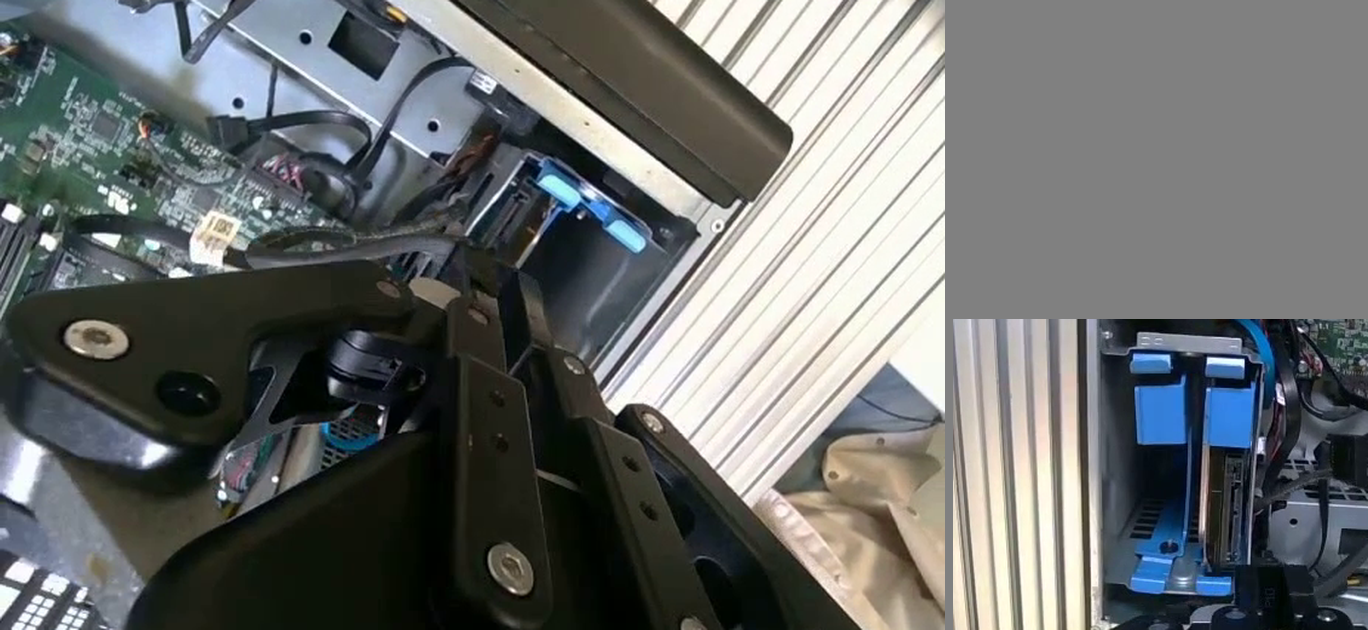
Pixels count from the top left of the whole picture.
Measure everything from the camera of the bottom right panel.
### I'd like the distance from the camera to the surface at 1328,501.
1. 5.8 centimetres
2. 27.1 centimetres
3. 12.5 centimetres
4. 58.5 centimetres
2

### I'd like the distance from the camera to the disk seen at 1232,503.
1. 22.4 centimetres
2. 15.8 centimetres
1

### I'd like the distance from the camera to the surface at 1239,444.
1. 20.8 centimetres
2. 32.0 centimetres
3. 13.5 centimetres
1

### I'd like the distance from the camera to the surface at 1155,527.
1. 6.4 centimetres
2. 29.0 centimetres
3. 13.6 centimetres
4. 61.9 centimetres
2

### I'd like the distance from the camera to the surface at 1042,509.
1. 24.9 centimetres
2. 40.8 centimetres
2

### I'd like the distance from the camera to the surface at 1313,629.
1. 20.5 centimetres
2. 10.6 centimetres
2

